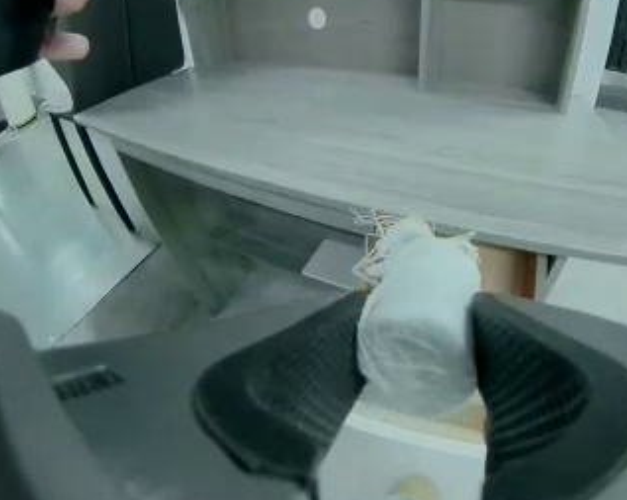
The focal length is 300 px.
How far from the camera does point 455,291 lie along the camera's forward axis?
0.105m

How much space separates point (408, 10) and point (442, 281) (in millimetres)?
604

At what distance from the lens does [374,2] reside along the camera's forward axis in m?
0.475

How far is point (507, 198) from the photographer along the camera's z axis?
0.235 m

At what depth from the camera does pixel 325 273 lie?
2.533 feet

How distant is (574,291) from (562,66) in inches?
30.99

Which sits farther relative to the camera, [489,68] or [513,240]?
[489,68]

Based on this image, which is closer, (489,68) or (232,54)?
(489,68)

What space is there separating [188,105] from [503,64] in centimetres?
62.1

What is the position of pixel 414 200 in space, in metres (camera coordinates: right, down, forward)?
(0.090, -0.043, 0.260)

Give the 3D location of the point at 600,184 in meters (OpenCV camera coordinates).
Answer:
(0.294, -0.049, 0.212)

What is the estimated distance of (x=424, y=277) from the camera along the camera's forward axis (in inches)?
4.40

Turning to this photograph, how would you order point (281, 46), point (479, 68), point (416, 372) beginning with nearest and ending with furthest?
point (416, 372) < point (479, 68) < point (281, 46)

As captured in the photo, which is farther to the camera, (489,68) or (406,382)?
(489,68)

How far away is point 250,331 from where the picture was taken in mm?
88

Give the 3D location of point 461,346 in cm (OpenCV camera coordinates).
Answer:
(4.9, 3.7, 10.0)

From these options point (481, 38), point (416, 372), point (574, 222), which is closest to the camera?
point (416, 372)

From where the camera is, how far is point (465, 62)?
45.5cm

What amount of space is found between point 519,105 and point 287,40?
595mm

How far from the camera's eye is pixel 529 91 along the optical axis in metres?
0.402

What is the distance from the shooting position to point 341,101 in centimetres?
45.5

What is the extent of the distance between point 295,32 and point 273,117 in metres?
0.373

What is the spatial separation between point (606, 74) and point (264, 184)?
3.341 meters
